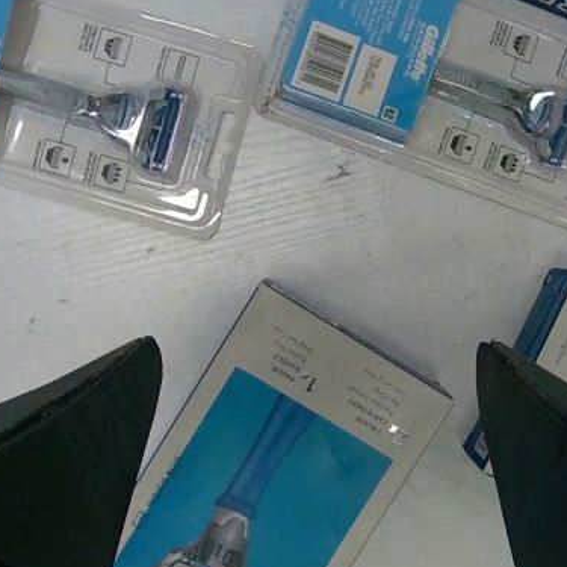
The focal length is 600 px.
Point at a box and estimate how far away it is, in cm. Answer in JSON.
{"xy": [301, 433], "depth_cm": 28.5}
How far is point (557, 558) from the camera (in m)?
0.095
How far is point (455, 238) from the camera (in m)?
0.320
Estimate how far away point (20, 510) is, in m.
0.085
